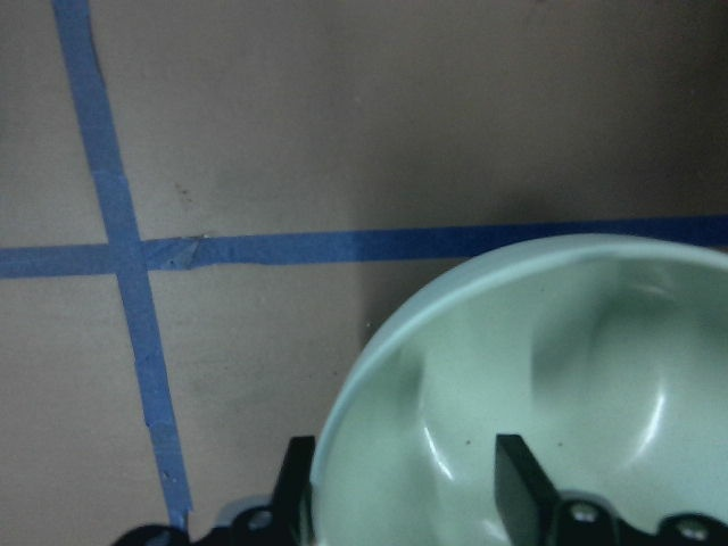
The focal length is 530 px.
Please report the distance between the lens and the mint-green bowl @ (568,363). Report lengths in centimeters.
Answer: 17.1 centimeters
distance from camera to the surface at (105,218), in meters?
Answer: 0.161 meters
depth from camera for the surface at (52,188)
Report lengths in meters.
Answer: 0.158 meters
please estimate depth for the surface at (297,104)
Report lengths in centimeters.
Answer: 14.9 centimeters
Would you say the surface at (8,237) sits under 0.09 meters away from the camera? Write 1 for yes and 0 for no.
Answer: 0
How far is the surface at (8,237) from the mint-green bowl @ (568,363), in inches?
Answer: 7.1 inches
